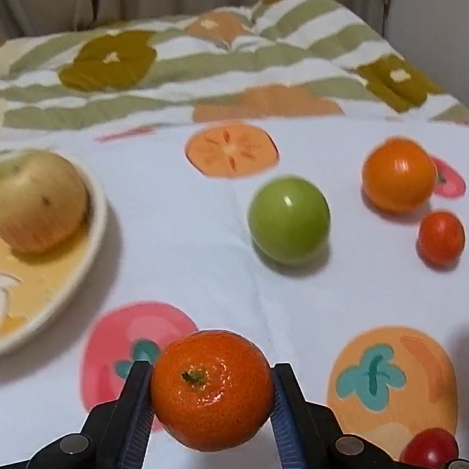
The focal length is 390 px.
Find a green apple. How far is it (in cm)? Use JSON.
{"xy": [288, 220], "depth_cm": 22.2}
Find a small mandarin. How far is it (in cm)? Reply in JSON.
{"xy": [212, 388], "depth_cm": 10.0}
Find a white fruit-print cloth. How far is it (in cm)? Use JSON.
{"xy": [203, 250], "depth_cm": 26.4}
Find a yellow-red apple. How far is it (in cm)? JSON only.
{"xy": [38, 202], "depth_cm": 22.5}
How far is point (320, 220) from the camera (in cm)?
22.7
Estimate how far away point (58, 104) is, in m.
0.736
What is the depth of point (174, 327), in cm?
23.1
